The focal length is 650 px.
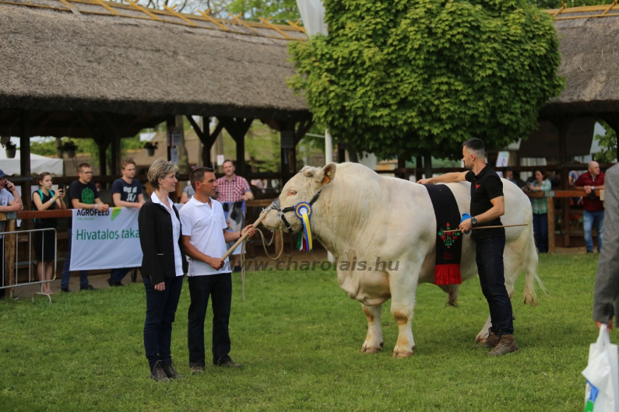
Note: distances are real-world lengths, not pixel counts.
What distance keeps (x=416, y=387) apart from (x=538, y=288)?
18.0 feet

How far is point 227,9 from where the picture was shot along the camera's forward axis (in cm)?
3062

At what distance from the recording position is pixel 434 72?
13031 mm

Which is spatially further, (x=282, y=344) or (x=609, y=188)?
(x=282, y=344)

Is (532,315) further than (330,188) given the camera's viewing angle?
Yes

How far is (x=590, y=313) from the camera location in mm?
8188

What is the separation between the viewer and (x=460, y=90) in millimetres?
12969

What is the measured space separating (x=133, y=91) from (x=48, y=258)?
14.3ft

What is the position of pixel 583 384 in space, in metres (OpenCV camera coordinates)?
(2.22, 1.45, 5.30)

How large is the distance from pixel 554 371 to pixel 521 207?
6.90ft

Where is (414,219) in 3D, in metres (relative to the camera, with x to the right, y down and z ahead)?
(1.07, 0.14, 6.61)

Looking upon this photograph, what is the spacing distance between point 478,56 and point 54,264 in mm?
8683

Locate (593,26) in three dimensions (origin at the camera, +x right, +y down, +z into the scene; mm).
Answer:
(7291, -4620, 16797)

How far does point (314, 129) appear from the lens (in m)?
28.8

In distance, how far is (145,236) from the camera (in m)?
5.70

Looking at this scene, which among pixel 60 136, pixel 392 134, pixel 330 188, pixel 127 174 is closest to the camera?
pixel 330 188

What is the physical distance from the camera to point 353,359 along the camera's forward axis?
256 inches

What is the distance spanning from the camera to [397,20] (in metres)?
13.3

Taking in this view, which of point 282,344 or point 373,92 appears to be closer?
point 282,344

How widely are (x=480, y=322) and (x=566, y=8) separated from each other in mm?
13084

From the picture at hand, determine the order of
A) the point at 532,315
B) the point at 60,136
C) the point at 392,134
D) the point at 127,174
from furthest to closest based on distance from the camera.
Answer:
the point at 60,136, the point at 392,134, the point at 127,174, the point at 532,315

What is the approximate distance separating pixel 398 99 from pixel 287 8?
17.9m

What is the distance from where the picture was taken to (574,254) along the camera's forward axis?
13836mm
